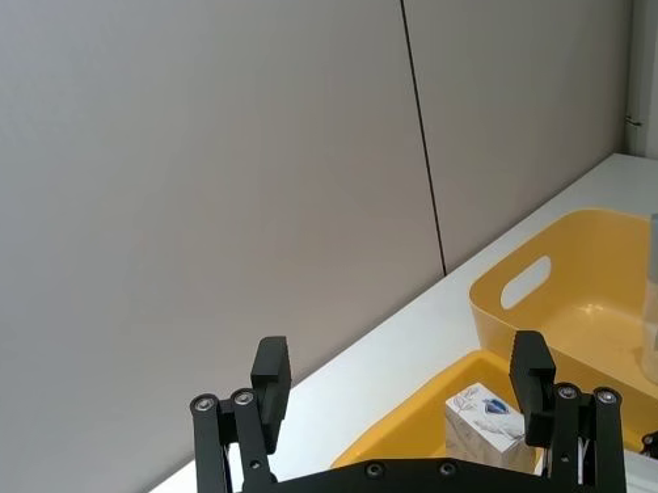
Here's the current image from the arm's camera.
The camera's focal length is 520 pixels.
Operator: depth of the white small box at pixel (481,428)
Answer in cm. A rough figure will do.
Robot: 34 cm
